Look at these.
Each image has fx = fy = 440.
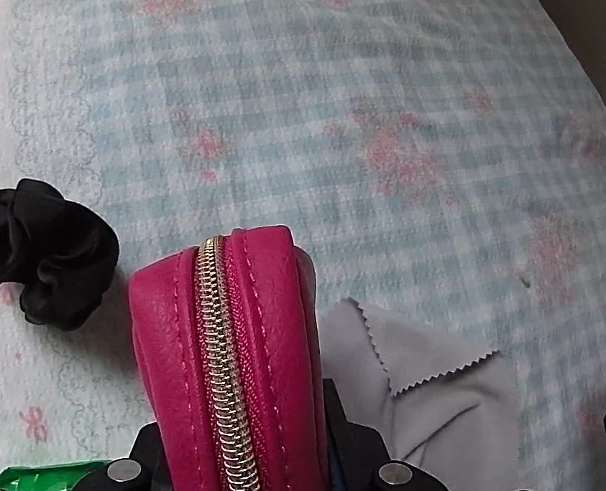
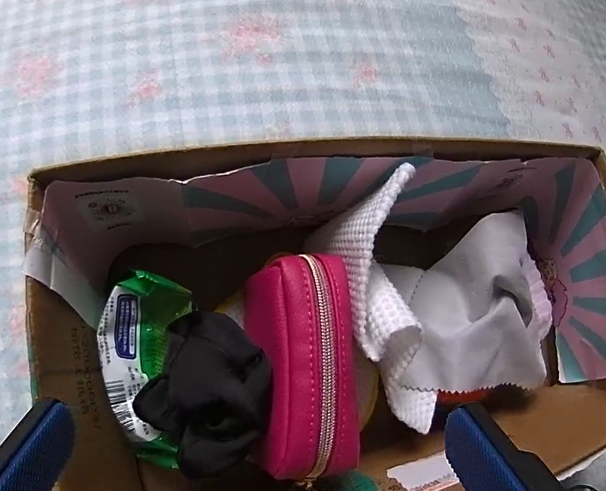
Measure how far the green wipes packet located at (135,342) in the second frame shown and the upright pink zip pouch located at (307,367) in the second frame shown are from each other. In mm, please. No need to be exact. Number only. 83
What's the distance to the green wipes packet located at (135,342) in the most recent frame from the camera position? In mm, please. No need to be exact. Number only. 193
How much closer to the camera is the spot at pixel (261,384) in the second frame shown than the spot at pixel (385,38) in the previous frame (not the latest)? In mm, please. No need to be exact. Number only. 66
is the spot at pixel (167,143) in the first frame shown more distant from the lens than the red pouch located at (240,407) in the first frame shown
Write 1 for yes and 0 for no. 1
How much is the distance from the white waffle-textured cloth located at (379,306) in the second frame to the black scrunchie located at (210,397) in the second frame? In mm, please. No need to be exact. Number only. 80
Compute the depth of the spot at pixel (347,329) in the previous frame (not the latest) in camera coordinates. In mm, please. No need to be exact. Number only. 181
